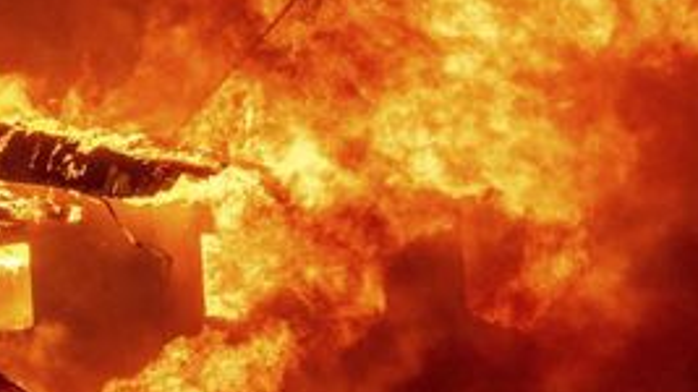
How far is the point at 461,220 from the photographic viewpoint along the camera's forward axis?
72.3ft

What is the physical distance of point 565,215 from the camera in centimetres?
2015

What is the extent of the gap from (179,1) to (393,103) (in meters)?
3.54

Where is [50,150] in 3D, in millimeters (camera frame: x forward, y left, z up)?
(17859, 3296, 507)

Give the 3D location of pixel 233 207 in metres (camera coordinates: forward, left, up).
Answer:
(19.32, 1.36, -0.14)

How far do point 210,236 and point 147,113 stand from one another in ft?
6.23

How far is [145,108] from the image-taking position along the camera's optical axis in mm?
21084

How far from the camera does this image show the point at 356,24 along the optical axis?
1857cm

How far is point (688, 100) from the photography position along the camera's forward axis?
21618 millimetres

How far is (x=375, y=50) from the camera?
1858 cm

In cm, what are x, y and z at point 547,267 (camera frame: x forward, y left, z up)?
(2126, -253, -92)

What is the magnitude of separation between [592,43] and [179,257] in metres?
6.28

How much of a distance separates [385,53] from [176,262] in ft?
15.7

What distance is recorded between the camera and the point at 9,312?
76.1ft

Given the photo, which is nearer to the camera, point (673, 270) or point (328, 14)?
point (328, 14)

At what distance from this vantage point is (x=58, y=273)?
22.5 m

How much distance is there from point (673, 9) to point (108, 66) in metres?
8.79

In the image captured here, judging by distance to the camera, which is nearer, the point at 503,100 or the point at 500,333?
the point at 503,100

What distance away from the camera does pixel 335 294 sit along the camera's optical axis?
1941cm

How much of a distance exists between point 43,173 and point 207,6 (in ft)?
11.8
